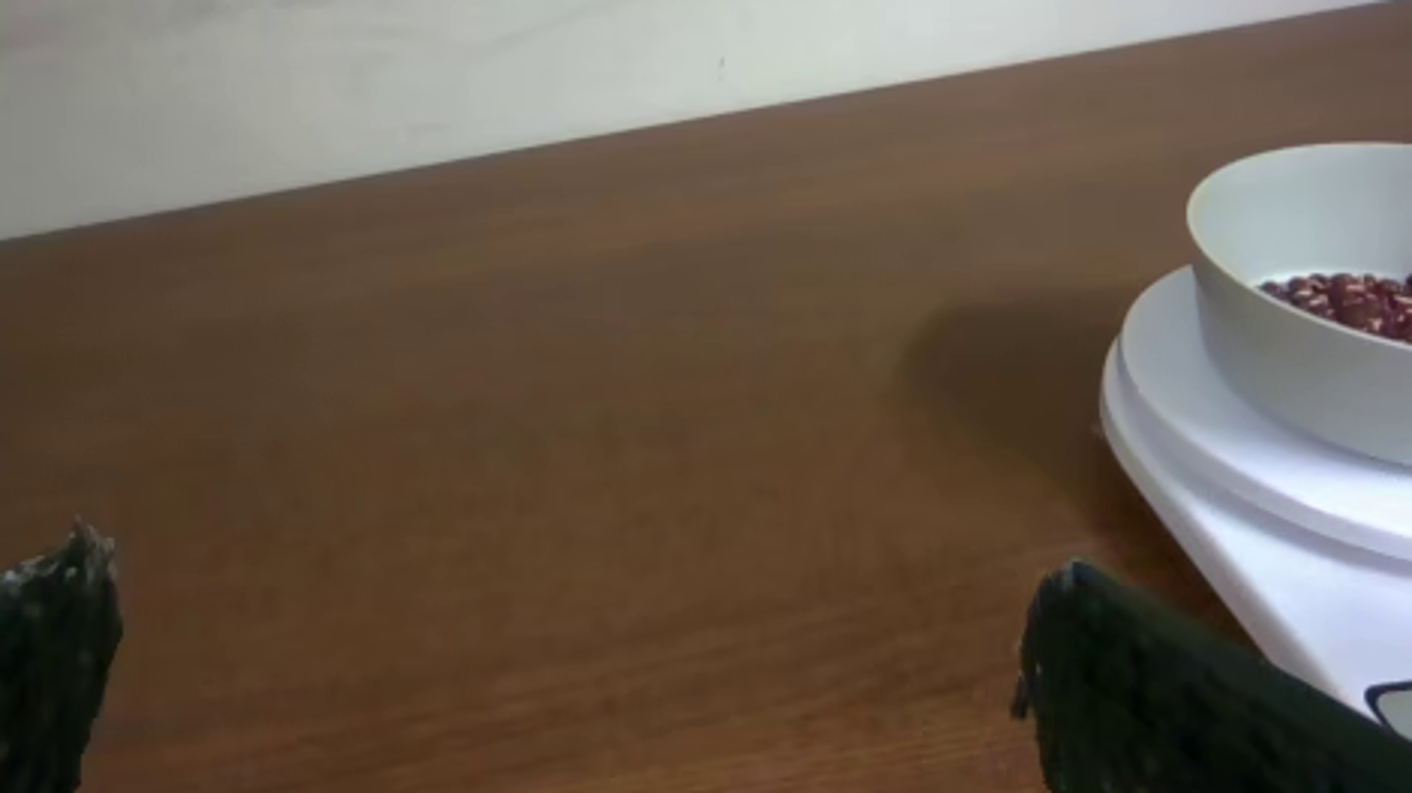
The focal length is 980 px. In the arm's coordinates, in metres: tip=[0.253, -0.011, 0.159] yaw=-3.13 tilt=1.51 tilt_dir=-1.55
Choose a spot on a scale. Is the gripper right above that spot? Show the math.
Scale: at (1266, 509)
Spot straight below the gripper: below the image
Error right in the image ≈ 0.167 m
Error up in the image ≈ 0.129 m
Image right, in the arm's axes = (cos(yaw), sin(yaw)) = (cos(-3.13), sin(-3.13)) = (-1.000, -0.012)
Image up, in the arm's axes = (-sin(yaw), cos(yaw)) = (0.012, -1.000)
Move = error right * image right + error up * image up = 0.167 * (-1.000, -0.012) + 0.129 * (0.012, -1.000) = (-0.165, -0.131) m
New position = tip + move = (0.253, -0.011) + (-0.165, -0.131) = (0.088, -0.142) m
Distance to move = sqrt((-0.165)^2 + (-0.131)^2) = 0.211 m
Lined up (within 0.02 m)? 0.211 >= 0.02, so no
